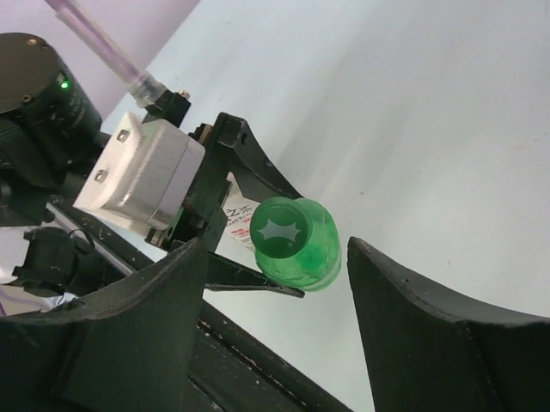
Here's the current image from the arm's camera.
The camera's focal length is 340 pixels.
Would you say the green cap is wider than 2 centimeters? Yes or no? yes
What's the camera depth reading for the green cap, in cm? Answer in a sentence. From where the picture was taken, the green cap is about 16.5 centimeters away.
Measure the straight-line distance from the green bottle @ x=295, y=238 to the green cap @ x=279, y=225. Report lengths in cm. Answer in a sentence. As the crow flies, the green bottle @ x=295, y=238 to the green cap @ x=279, y=225 is 1.0 centimeters.
Please report the distance between the lens and the green bottle. Report lengths in cm. Answer in a sentence. The camera sees the green bottle at a depth of 16.5 centimeters.
